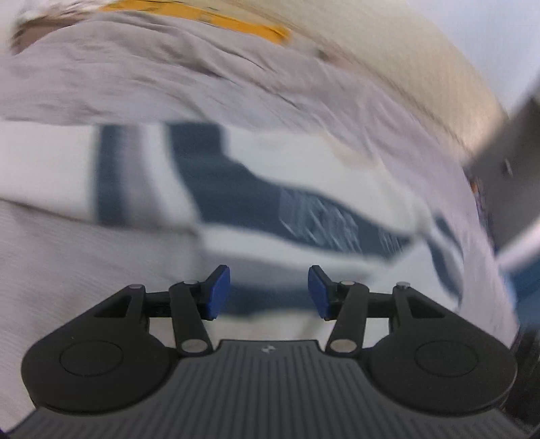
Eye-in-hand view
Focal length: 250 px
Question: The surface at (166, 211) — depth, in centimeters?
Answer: 24.5 centimeters

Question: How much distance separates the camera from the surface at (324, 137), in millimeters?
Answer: 485 millimeters

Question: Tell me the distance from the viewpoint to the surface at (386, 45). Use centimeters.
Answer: 78.2 centimeters

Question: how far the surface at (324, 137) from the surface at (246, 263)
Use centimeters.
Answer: 33.8 centimeters

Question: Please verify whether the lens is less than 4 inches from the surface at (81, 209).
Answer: no

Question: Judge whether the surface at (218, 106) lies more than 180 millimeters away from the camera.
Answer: yes

